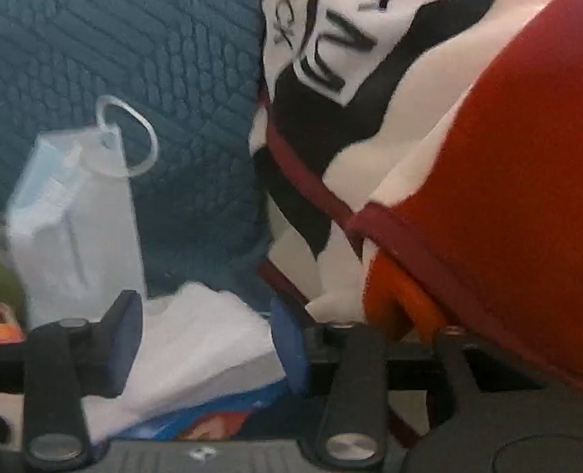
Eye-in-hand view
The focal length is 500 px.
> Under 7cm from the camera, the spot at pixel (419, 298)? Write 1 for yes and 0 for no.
0
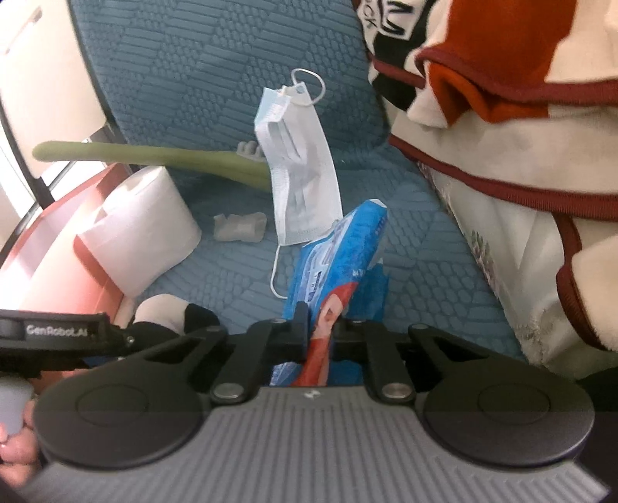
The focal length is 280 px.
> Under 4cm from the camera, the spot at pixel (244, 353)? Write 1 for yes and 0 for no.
0
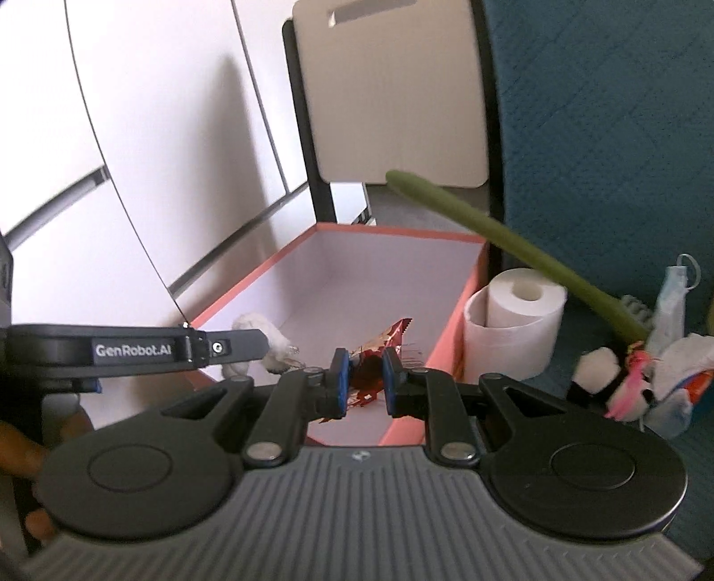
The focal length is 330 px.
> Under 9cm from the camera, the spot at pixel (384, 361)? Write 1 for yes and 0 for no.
0
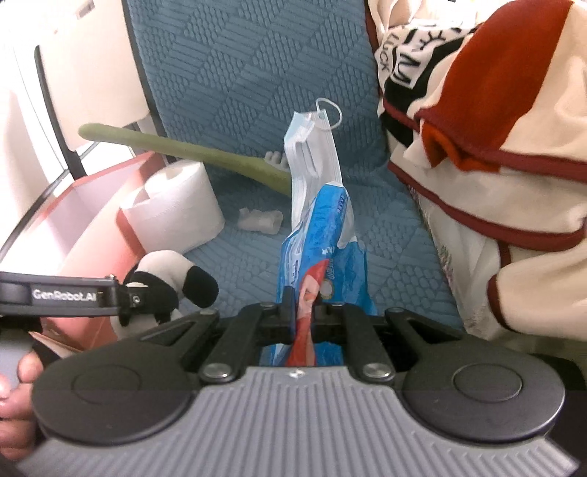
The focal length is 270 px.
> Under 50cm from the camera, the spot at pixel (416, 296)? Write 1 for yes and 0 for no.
1
